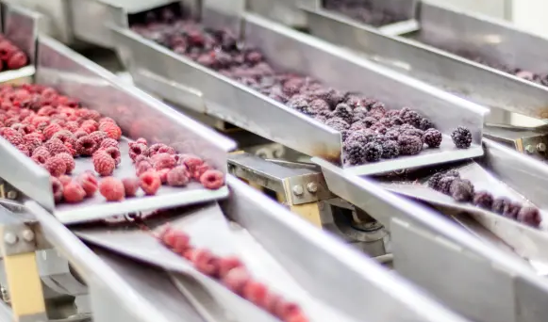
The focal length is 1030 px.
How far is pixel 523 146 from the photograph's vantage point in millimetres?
2762

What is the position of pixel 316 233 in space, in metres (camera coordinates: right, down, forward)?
(0.08, 0.14, 2.00)

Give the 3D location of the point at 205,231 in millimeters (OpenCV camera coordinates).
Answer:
(-144, 147, 2147)

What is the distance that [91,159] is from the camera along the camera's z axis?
2.50 metres

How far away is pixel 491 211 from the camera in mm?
2270

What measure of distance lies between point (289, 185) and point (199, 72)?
704 millimetres

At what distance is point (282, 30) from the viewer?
333 centimetres

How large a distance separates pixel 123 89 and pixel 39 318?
0.84 meters

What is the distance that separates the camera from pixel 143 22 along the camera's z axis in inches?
148

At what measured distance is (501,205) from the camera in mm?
2260

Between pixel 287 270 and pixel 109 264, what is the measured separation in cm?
36

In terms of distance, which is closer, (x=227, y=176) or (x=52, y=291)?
(x=227, y=176)

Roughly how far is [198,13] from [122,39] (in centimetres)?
54

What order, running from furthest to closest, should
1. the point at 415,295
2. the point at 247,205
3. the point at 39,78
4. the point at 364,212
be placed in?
the point at 39,78 > the point at 364,212 > the point at 247,205 > the point at 415,295

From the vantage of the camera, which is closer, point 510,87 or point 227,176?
point 227,176

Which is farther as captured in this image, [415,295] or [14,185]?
[14,185]

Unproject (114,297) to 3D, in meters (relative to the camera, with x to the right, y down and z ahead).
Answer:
(-0.28, 0.24, 1.79)

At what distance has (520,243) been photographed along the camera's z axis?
2.17m

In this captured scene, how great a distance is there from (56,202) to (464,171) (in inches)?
38.7

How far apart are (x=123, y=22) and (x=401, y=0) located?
1130 mm

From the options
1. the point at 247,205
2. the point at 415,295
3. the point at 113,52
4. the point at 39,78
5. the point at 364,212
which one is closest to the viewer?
the point at 415,295

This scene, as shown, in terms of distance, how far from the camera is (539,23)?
3902 millimetres

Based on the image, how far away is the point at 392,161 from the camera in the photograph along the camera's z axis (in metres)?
2.46
